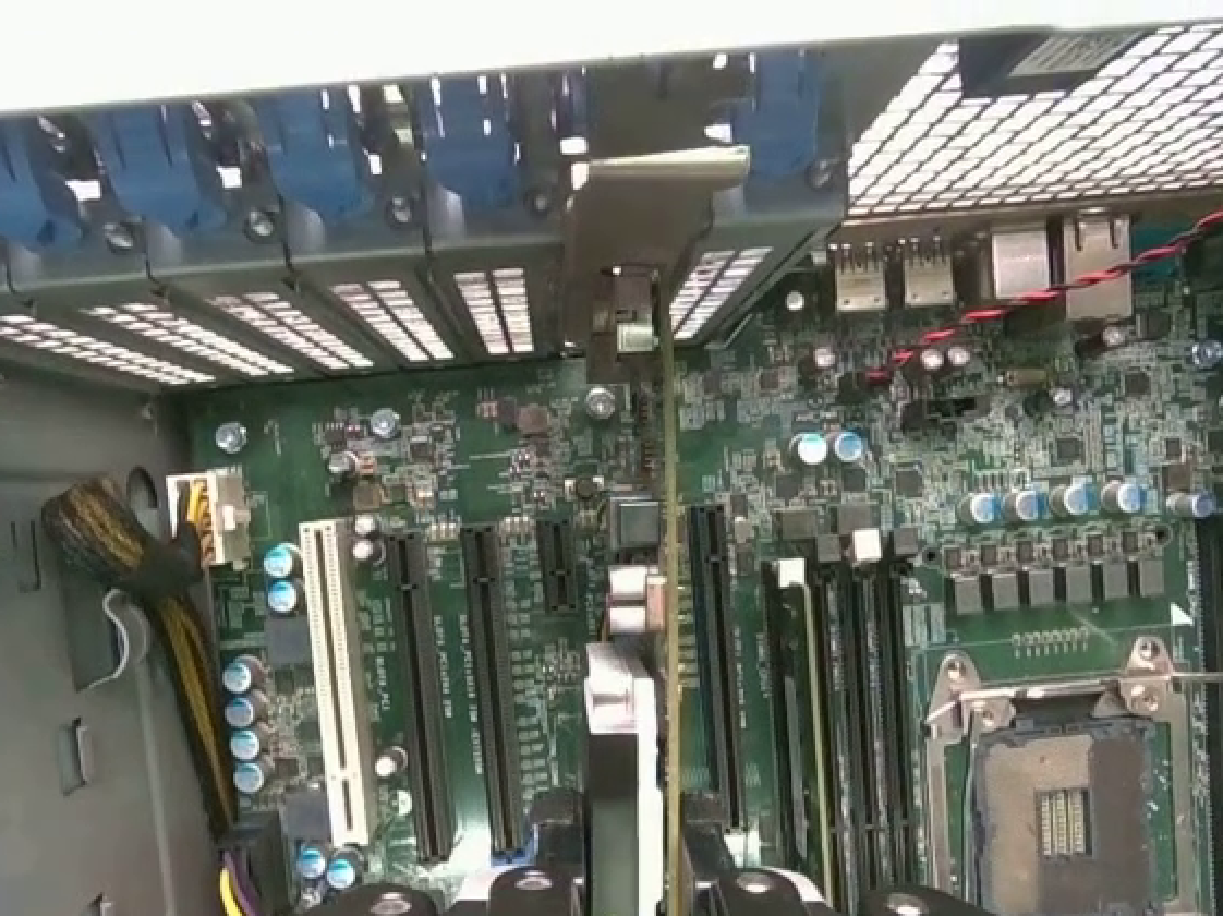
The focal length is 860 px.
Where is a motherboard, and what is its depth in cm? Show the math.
Location: (947, 616)
Opposite edges: (249, 556), (1213, 613)
Size in the image = √((1213 - 249)² + (613 - 556)²) = 966 px
True size ≈ 27.1 cm
Depth = focal length · true size / size in the image = 860 · 27.1 / 966 = 24.1 cm
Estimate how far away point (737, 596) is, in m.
0.239
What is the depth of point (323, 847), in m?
0.235
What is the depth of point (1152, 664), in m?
0.242
